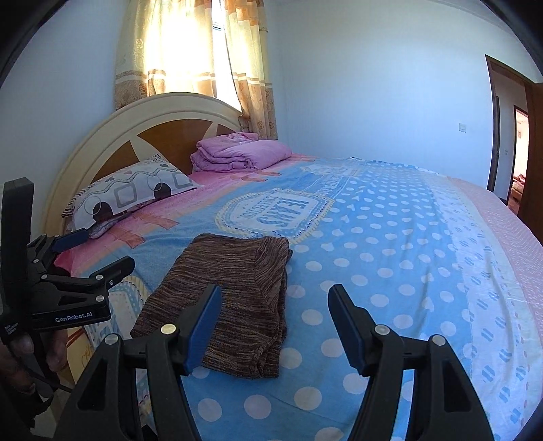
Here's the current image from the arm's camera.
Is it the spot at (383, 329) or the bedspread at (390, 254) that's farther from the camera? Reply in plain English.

Of the spot at (383, 329) and the bedspread at (390, 254), the more distant from the viewpoint is the bedspread at (390, 254).

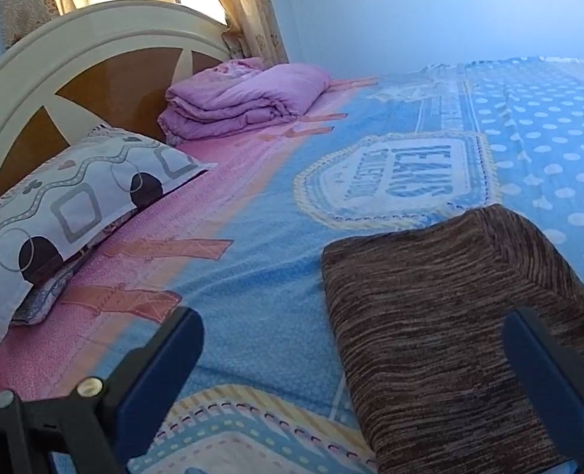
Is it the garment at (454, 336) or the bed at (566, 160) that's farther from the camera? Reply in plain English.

Of the garment at (454, 336) and the bed at (566, 160), the more distant from the viewpoint is the bed.

